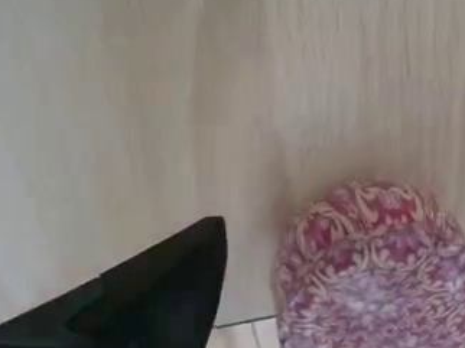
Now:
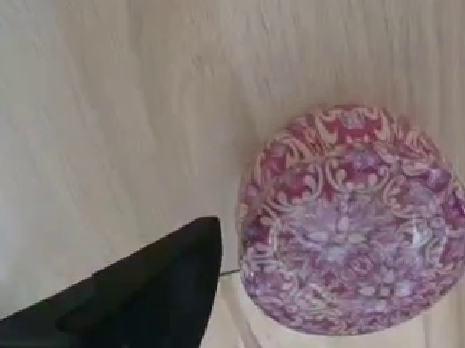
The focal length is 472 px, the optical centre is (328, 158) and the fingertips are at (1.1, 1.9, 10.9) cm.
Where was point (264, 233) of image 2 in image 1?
[309, 300]
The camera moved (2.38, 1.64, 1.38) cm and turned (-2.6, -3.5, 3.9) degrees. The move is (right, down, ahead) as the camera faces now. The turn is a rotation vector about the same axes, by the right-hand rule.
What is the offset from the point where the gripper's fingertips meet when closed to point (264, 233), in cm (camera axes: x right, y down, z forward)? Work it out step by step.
In image 1: (309, 300)
Lens distortion: small
With the camera's turn undone = (309, 300) rotated by (2.6, 3.5, -3.9) degrees = (347, 277)
Disparity in x = 347 − 264 = 83 px
Pixels from centre = 347 − 328 = 19 px
Depth = (focal length × move right − pixels from centre × move ahead) ÷ disparity = (472 × 2.38 − 19 × 1.38) ÷ 83 = (1123.36 − 26.22) ÷ 83 = 1097.14 ÷ 83 = 13.2 cm
Right of the camera = (x − centre x) × depth ÷ focal length = (264 − 328) × 13.2 ÷ 472 = -1.8 cm
Down from the camera = (y − centre y) × depth ÷ focal length = (233 − 158) × 13.2 ÷ 472 = 2.1 cm
Offset = (right, down, depth) − fingertips = (-1.8, 2.1, 13.2) − (1.1, 1.9, 10.9) = (-2.9, 0.2, 2.3) cm
Would closing now pinch that exact spot? no
